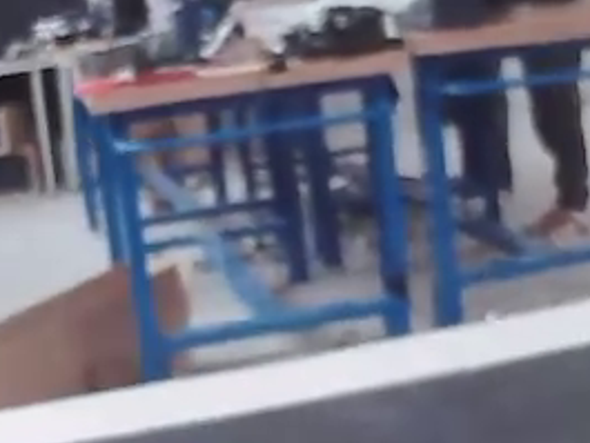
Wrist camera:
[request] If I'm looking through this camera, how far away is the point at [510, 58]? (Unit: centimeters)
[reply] 316.7
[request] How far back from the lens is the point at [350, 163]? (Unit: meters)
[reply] 4.634
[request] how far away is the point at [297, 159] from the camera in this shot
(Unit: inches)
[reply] 166.8
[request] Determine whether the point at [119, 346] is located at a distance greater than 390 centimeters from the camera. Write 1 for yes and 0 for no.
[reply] 0
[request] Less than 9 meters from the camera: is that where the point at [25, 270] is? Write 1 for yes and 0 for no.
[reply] 1
